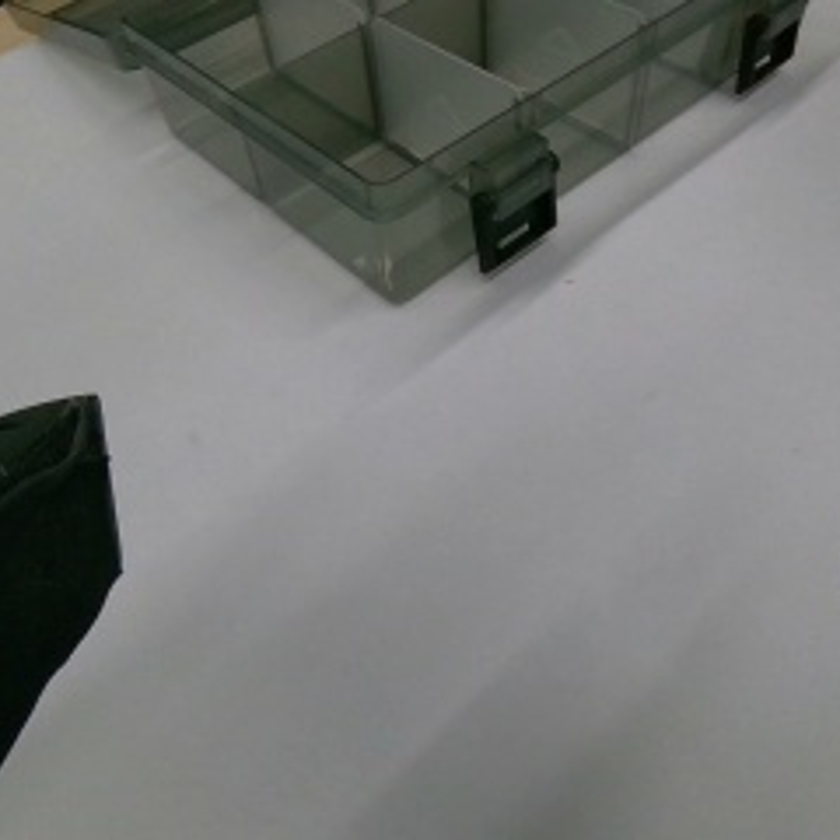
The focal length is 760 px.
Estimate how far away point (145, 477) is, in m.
0.183
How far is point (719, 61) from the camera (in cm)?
24.5
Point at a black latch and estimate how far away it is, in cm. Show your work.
Pixel: (516, 187)
Edges: (514, 145), (514, 253)
Size in the image = 253 − 145 = 108 px
Physical size ≈ 2.9 cm
Depth = focal length × physical size / size in the image = 760 × 2.9 / 108 = 20.4 cm
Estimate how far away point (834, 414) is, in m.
0.177
